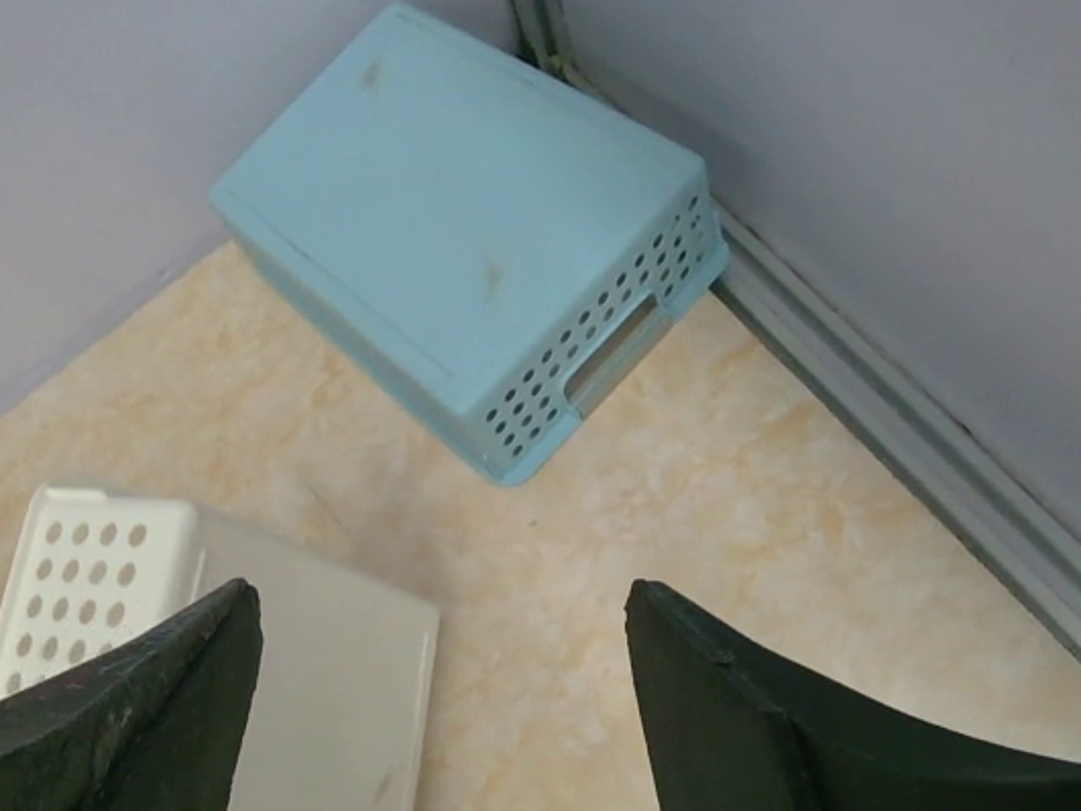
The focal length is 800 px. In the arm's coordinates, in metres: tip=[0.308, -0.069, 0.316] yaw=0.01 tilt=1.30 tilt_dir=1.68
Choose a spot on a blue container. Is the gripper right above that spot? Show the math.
Blue container: at (475, 225)
Going straight down, the gripper lands at: (645, 745)
Error right in the picture ~ -0.059 m
Error up in the picture ~ 0.273 m
Picture right, in the arm's axes = (cos(yaw), sin(yaw)) = (cos(0.01), sin(0.01)) = (1.000, 0.010)
Picture up, in the arm's axes = (-sin(yaw), cos(yaw)) = (-0.010, 1.000)
Move = error right * picture right + error up * picture up = -0.059 * (1.000, 0.010) + 0.273 * (-0.010, 1.000) = (-0.062, 0.272) m
New position = tip + move = (0.308, -0.069) + (-0.062, 0.272) = (0.246, 0.203) m
Distance to move = sqrt((-0.062)**2 + 0.272**2) = 0.279 m
Lined up (within 0.02 m)? 0.279 >= 0.02, so no
